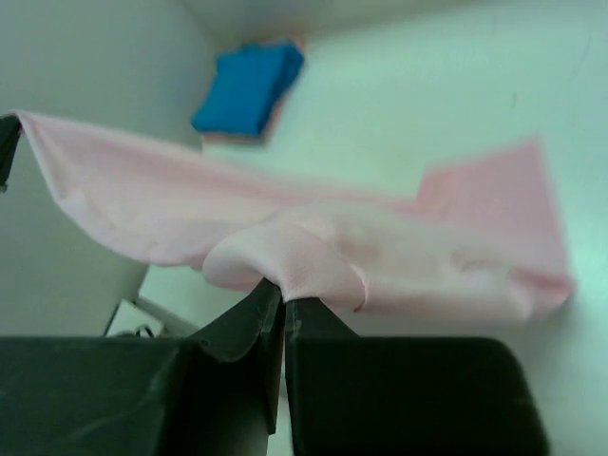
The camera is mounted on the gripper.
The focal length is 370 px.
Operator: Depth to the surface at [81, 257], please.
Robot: 81.8 centimeters
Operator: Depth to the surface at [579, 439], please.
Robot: 35.7 centimeters
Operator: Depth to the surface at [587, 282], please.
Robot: 39.6 centimeters
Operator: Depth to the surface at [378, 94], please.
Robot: 66.7 centimeters
